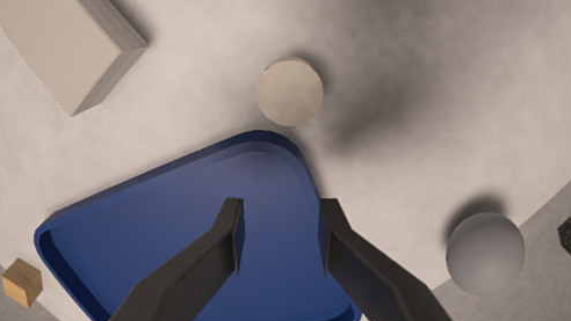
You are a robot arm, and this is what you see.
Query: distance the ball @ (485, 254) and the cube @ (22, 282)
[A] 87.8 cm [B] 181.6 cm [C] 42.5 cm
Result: C
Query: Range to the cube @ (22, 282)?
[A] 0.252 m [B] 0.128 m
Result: A
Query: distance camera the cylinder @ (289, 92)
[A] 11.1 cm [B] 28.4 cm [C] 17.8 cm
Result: C
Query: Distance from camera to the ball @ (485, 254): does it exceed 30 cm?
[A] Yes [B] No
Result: B
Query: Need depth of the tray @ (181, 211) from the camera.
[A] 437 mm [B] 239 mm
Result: B
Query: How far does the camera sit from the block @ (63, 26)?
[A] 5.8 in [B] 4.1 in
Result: A
